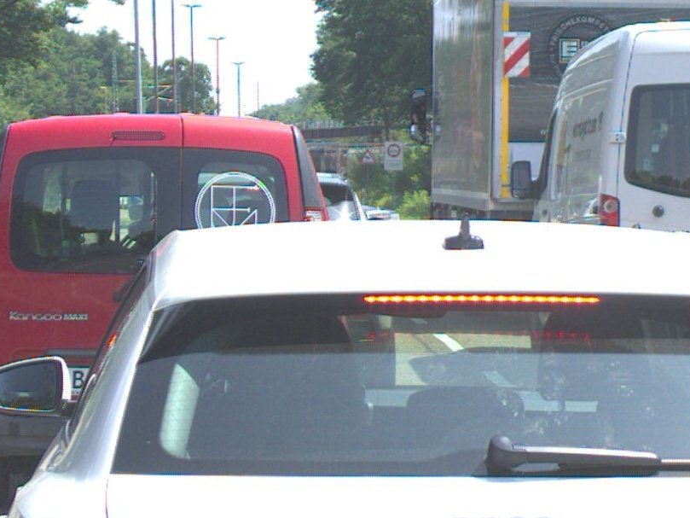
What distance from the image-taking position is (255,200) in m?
12.7

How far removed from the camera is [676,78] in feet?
68.4

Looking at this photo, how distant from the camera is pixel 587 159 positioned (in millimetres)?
23983

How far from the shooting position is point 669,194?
20.8 m
